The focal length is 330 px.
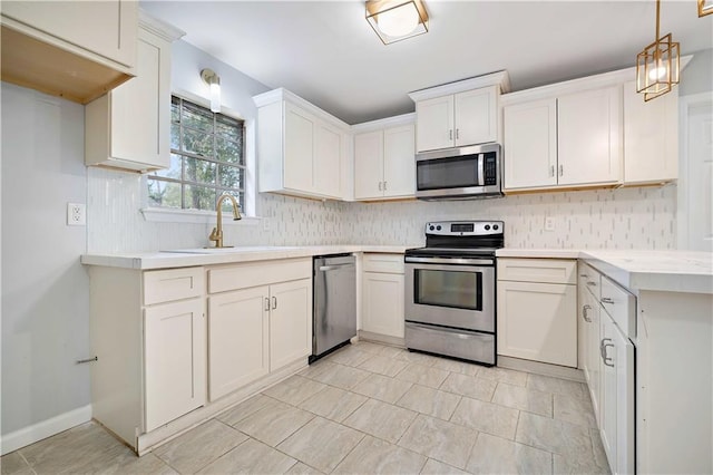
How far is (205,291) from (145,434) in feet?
2.30

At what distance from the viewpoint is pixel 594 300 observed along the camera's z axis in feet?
5.76

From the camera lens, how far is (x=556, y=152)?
107 inches

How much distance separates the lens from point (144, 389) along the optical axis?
5.00 ft

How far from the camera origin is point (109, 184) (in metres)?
1.94

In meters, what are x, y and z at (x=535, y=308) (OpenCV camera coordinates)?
(1.37, 0.54, 2.50)

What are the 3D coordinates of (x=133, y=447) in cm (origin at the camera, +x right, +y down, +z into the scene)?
(-107, 101, 157)

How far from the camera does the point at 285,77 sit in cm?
291

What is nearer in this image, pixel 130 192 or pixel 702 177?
pixel 130 192

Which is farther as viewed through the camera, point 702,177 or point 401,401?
point 702,177

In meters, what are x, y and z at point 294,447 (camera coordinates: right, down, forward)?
(-0.30, 1.03, 1.60)

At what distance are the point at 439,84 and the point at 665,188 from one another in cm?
202

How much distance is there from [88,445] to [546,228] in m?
3.56

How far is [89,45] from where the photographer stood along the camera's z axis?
1436mm

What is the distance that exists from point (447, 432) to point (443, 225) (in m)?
2.06

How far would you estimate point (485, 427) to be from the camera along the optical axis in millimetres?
1769

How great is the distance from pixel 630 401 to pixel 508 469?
2.29 feet

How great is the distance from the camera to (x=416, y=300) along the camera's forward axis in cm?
294

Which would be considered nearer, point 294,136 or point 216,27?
point 216,27

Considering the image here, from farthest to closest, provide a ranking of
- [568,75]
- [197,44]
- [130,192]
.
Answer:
[568,75] > [197,44] > [130,192]

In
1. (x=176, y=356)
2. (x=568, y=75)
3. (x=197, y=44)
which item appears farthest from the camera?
(x=568, y=75)

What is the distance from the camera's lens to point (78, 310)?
71.8 inches

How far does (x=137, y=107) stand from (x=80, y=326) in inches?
49.8
